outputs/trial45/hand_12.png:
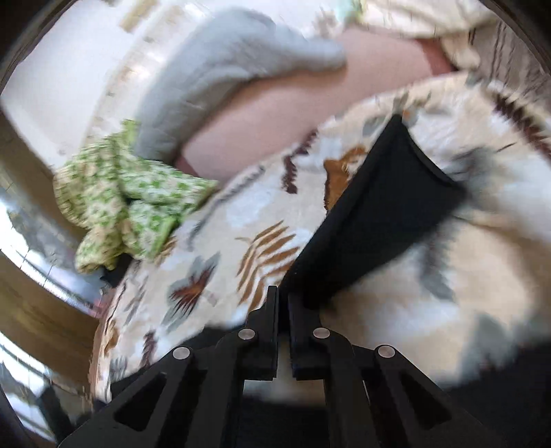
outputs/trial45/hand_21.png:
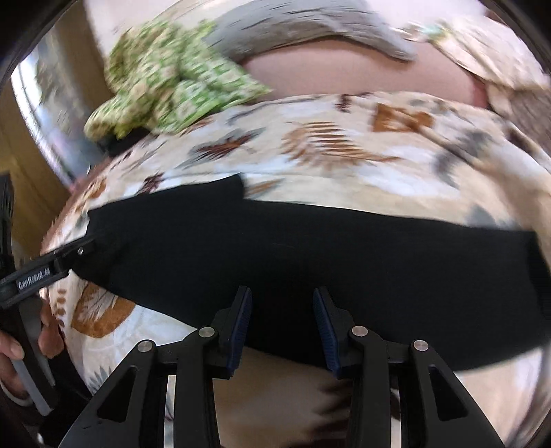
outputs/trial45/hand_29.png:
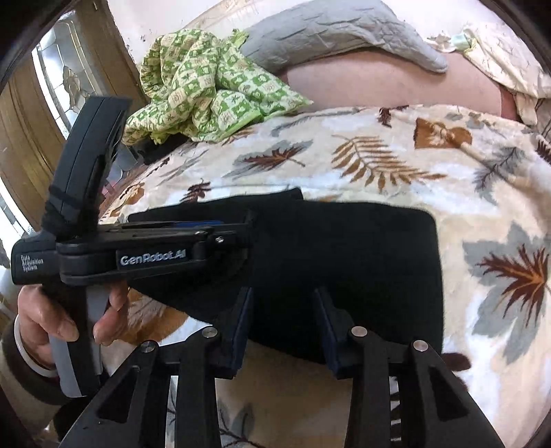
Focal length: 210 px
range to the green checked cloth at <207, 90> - 17.2 in
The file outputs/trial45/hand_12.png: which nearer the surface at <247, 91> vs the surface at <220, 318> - The surface at <220, 318>
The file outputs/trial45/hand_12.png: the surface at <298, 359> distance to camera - 2.7 in
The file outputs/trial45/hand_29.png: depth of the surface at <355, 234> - 5.5 in
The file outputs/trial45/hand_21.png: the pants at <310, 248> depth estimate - 5.8 in
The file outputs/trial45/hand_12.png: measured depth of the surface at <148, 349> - 11.4 in
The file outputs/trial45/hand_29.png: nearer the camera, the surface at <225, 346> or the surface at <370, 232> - The surface at <225, 346>
